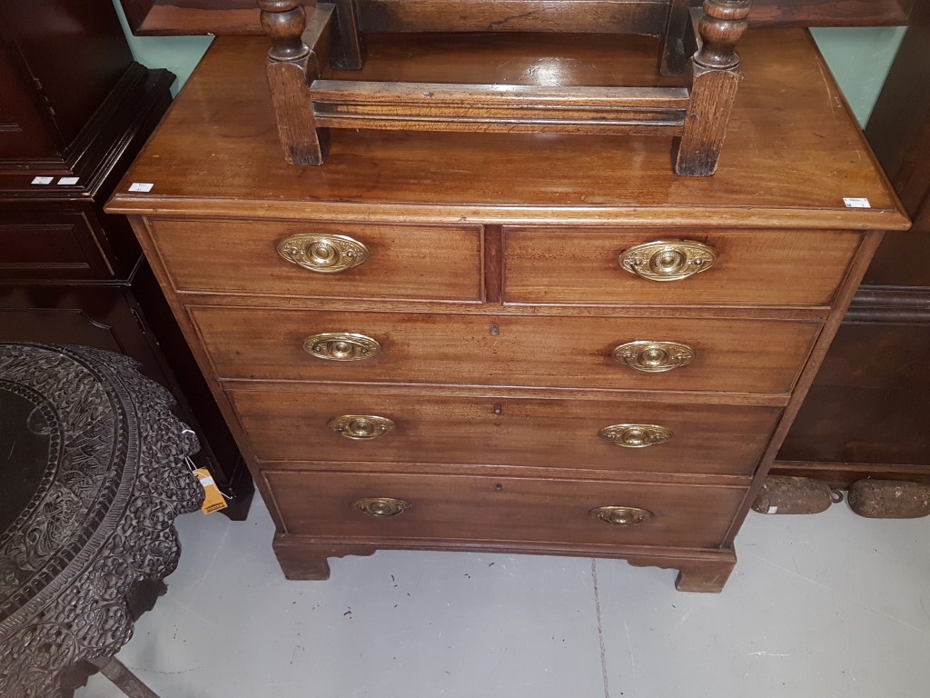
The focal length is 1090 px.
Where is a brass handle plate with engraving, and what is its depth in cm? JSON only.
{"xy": [667, 260], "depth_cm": 141.9}
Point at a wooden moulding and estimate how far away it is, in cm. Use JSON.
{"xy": [682, 559], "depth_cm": 198.1}
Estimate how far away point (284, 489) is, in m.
1.90
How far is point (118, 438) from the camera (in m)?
1.42
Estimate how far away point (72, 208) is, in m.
1.62
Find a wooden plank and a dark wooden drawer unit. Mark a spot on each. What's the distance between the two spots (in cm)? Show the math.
Wooden plank: at (498, 108), depth ~ 139.3 cm
Dark wooden drawer unit: at (512, 310), depth ~ 150.0 cm
Gap in the image plane ~ 25.5 cm
Depth gap = 150.0 - 139.3 = 10.7 cm
Total distance = sqrt(gap in the image plane**2 + depth gap**2) = sqrt(25.5**2 + 10.7**2) = 27.7 cm
